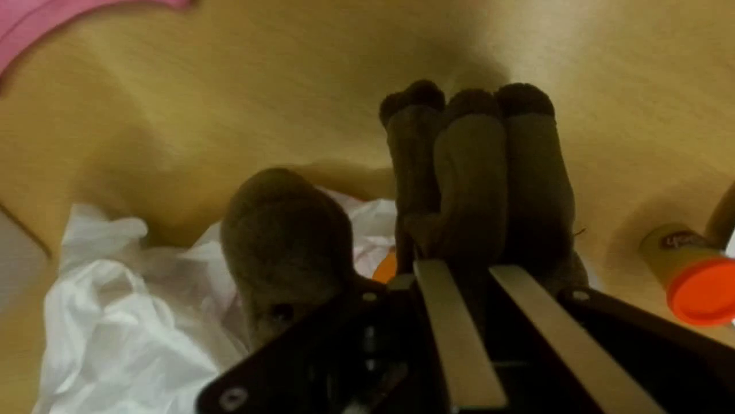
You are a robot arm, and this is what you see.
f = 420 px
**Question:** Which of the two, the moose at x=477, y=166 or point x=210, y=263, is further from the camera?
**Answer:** point x=210, y=263

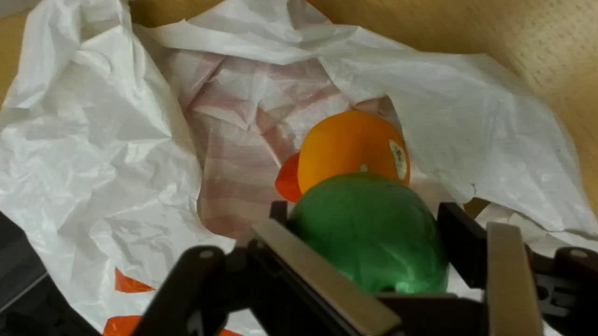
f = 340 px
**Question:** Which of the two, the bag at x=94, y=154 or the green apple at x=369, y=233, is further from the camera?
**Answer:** the bag

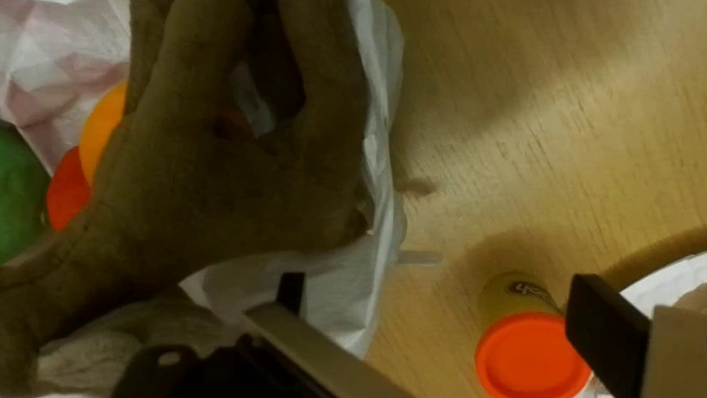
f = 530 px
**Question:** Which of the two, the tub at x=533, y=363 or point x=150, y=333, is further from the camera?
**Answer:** the tub at x=533, y=363

